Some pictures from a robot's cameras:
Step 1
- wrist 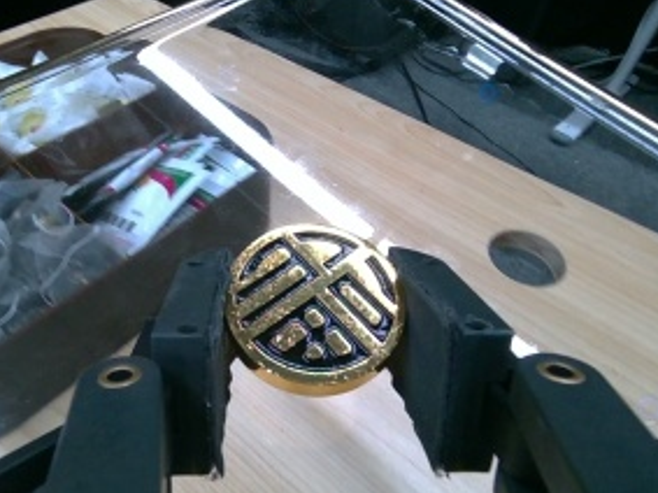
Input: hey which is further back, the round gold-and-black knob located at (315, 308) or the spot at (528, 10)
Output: The spot at (528, 10)
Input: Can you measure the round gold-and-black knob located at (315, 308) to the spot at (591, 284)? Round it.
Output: 31 cm
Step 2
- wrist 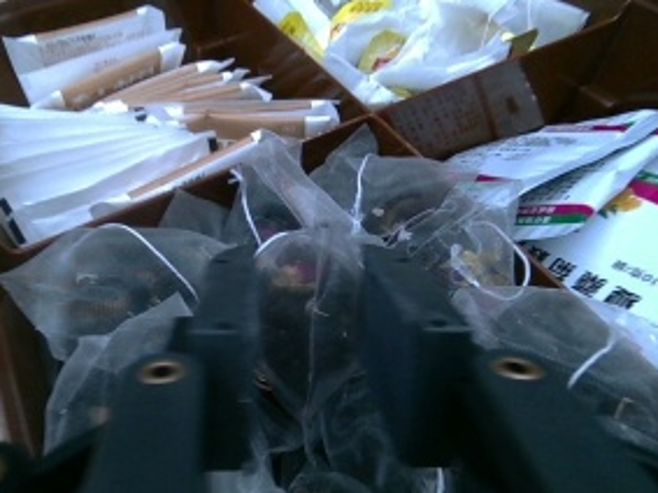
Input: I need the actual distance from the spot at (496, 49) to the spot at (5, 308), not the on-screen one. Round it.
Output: 18 cm
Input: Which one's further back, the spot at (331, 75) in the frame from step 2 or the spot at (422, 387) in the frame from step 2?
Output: The spot at (331, 75) in the frame from step 2
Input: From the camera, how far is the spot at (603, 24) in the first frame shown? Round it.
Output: 194 cm
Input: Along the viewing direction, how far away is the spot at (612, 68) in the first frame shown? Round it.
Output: 189 cm
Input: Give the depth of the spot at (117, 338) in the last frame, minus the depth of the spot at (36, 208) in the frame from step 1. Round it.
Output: -17 cm
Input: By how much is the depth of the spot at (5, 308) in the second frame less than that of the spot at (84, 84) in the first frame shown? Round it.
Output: 25 cm
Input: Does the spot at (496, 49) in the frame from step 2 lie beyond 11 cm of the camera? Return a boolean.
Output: True
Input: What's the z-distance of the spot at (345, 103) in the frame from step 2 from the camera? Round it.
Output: 18 cm
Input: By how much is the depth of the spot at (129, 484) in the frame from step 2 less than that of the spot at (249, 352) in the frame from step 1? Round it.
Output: 4 cm
